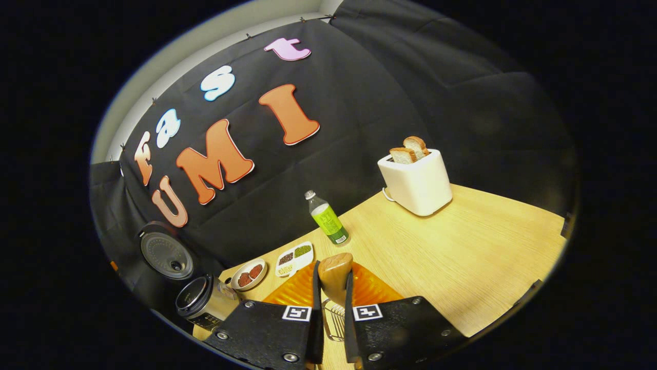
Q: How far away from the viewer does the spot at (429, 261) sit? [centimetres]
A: I'd estimate 25 centimetres.
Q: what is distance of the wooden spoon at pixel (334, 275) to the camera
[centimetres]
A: It's 11 centimetres away.
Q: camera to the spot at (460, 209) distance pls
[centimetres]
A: 32 centimetres, roughly.
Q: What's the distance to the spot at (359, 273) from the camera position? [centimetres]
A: Close to 11 centimetres.
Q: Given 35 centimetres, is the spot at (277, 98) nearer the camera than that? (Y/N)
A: N
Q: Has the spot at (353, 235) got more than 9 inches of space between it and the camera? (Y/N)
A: Y
